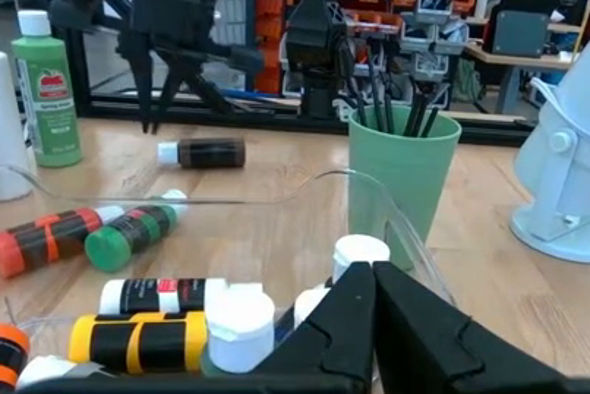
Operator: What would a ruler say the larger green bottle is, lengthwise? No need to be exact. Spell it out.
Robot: Sixteen centimetres
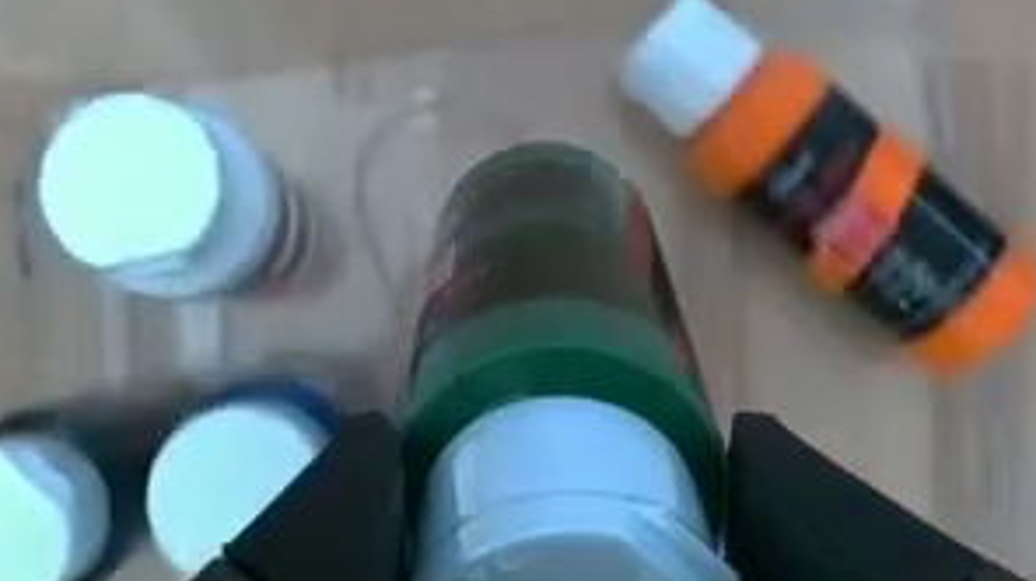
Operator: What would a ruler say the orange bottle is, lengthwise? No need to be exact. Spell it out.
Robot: Ten centimetres
